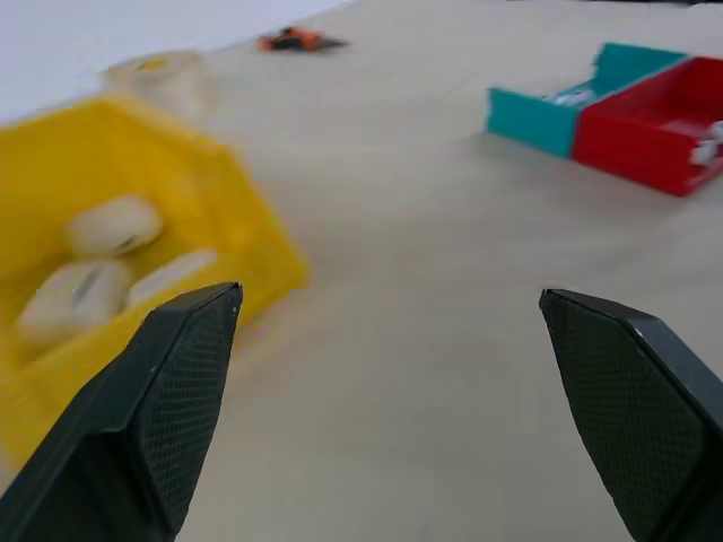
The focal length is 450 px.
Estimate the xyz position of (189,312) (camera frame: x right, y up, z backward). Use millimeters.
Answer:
(-29, -7, -75)

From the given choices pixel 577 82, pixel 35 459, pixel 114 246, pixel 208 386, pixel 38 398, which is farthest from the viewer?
pixel 577 82

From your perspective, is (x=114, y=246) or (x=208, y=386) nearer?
(x=208, y=386)

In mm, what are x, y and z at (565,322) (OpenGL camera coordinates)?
(43, -10, -93)

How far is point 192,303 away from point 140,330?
0.011 metres

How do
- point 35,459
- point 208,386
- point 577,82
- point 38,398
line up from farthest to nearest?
point 577,82 → point 38,398 → point 208,386 → point 35,459

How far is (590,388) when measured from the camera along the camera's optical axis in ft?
0.262

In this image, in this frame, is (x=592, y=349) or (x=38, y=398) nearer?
(x=592, y=349)

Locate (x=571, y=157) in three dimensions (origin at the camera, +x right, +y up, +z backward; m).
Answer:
(0.160, 0.089, -0.338)

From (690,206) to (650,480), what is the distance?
0.285 meters

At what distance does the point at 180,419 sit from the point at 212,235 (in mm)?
196

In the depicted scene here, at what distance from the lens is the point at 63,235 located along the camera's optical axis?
281 millimetres

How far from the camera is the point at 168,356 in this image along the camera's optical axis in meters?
0.065

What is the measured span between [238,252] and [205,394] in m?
0.147

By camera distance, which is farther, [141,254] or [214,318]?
[141,254]

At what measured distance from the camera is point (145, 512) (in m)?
0.063

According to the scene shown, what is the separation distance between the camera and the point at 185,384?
7.0cm

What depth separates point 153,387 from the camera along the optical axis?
0.199 ft

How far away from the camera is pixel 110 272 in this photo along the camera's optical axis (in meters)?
0.238

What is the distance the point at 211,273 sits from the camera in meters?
0.208

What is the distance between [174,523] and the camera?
0.217 ft

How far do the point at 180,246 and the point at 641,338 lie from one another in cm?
26.4

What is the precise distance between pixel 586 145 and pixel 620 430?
302mm
